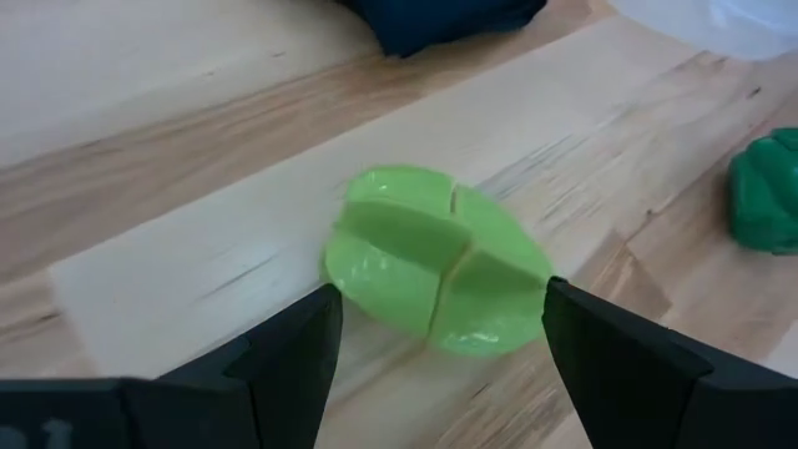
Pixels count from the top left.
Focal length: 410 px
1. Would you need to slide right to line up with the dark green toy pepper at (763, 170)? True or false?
True.
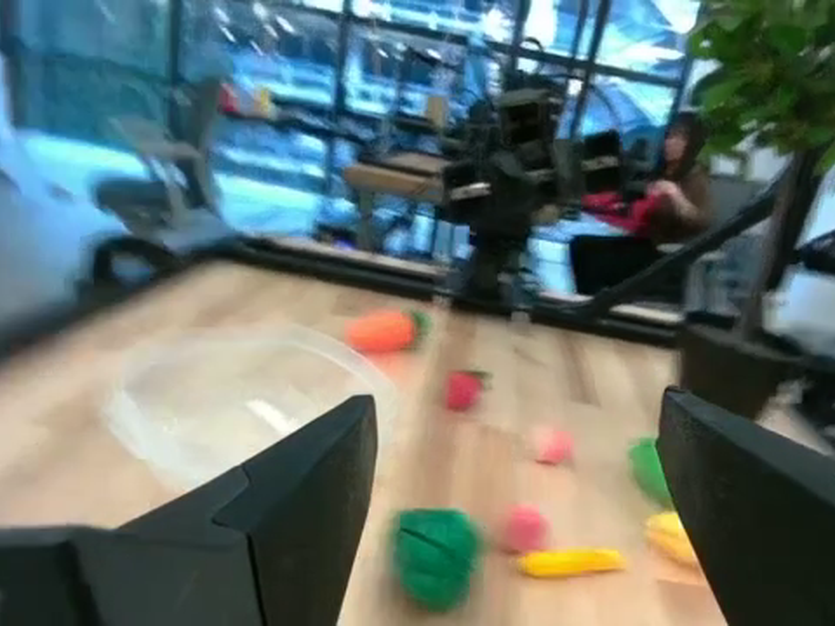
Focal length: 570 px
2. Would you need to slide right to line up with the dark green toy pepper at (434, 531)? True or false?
False.
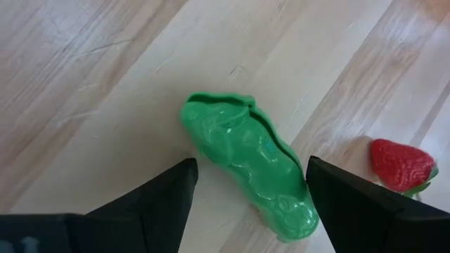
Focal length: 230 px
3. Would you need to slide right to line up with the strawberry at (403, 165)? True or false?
True.
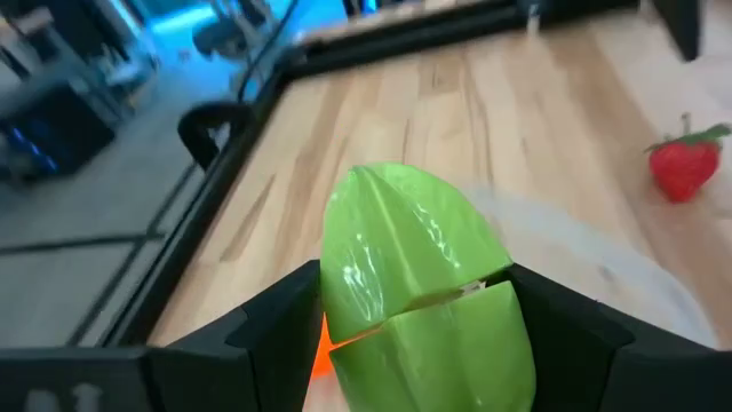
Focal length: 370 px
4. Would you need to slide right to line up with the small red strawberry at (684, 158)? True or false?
True.
